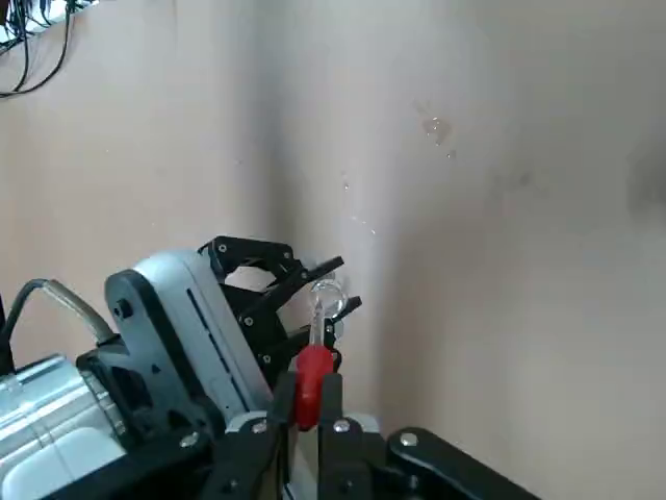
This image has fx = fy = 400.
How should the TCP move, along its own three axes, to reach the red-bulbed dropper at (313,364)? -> right 0.1 centimetres, up 1.1 centimetres, forward 0.1 centimetres
